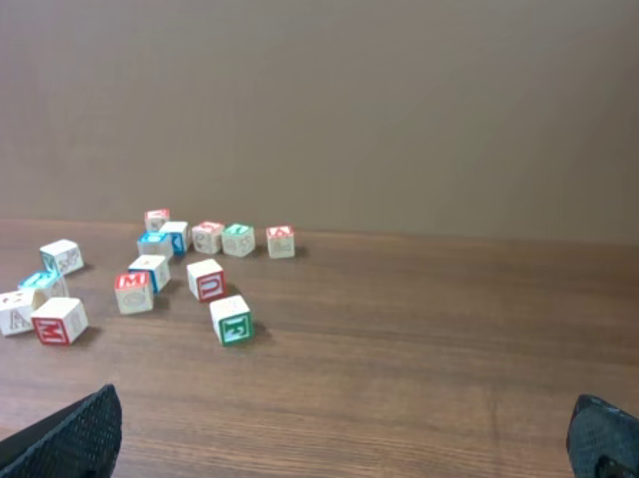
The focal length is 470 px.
With the camera held level facing north, which way from centre lies the football cube at x=16, y=304, west or east? Answer: west
Which way should the football cube at x=16, y=304 slide to get farther from the centre of the photo, right or left? Answer: left
